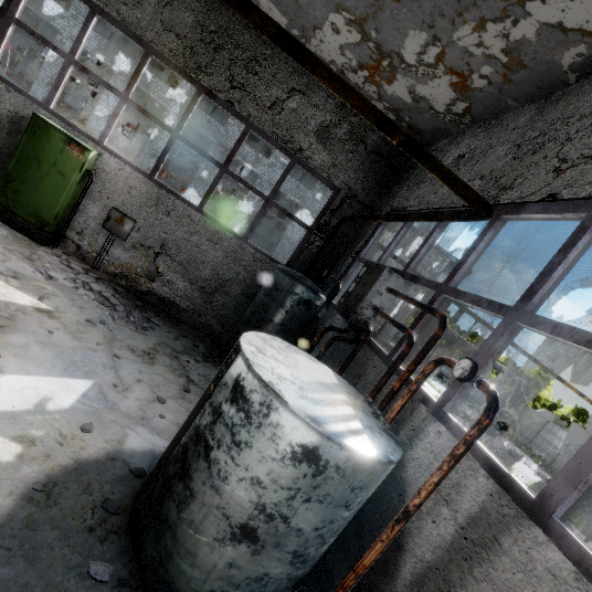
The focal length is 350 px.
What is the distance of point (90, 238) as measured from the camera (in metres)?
8.67

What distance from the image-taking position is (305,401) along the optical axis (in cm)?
300

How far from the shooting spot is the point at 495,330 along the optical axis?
3.48m

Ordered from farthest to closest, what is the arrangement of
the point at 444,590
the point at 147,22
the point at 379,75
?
the point at 147,22 → the point at 379,75 → the point at 444,590

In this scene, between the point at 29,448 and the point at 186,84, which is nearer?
the point at 29,448

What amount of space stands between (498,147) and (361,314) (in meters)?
3.21

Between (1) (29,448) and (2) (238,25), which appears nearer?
(1) (29,448)

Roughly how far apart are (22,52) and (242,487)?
58480 millimetres

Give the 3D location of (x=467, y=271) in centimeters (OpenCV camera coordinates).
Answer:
(220, -30, 461)

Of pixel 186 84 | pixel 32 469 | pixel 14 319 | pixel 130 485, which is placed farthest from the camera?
pixel 186 84

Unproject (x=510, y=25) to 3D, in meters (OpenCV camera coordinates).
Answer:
(2.64, -3.31, 4.63)

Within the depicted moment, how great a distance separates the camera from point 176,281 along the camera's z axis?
9124 millimetres

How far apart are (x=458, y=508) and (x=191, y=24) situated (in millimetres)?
9986

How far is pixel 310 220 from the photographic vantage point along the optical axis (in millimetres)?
32629

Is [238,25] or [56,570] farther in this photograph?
[238,25]

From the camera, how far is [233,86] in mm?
8429

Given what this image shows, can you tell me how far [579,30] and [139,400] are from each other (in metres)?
7.20

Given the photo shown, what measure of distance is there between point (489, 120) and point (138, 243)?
7.87 meters

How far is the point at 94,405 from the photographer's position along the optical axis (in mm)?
4556

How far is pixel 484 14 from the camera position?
472 cm

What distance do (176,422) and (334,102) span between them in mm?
7917

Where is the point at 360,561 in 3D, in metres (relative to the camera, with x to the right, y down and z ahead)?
(0.54, 2.23, 2.85)

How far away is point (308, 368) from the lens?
13.2 feet
